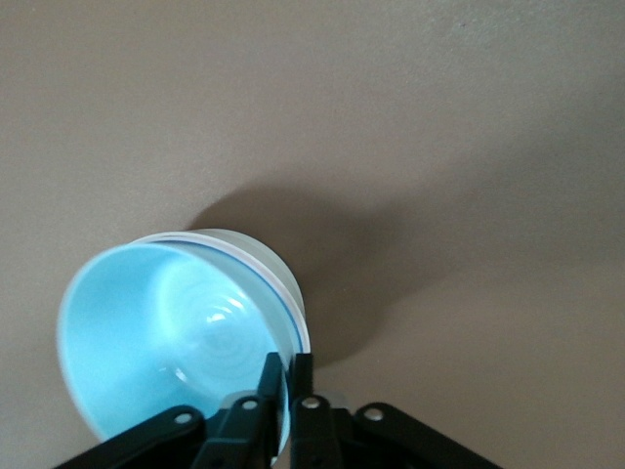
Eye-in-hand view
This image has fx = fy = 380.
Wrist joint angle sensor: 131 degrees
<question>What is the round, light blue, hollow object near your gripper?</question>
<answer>It looks like a light blue plastic cup.</answer>
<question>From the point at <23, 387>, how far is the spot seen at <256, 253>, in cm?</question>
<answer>about 21.6 cm</answer>
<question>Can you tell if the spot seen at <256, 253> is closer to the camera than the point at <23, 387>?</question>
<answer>yes</answer>
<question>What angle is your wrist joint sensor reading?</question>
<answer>131 degrees</answer>
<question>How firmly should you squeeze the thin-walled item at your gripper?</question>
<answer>Gently, so it doesn't bend.</answer>
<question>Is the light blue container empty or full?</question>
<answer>It looks empty.</answer>
